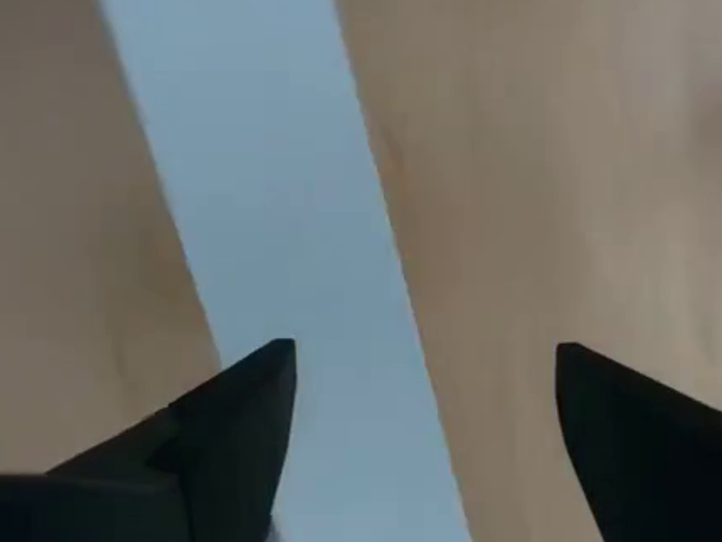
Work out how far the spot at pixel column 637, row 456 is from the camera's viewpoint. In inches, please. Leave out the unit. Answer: 2.9
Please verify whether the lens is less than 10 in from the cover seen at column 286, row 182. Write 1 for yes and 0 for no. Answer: 1
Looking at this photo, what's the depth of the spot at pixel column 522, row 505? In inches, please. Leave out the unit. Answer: 8.5
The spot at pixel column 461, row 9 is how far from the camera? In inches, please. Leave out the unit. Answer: 7.2
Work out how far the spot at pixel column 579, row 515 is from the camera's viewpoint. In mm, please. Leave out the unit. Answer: 220
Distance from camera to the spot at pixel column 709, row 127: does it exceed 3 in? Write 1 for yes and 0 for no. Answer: 1
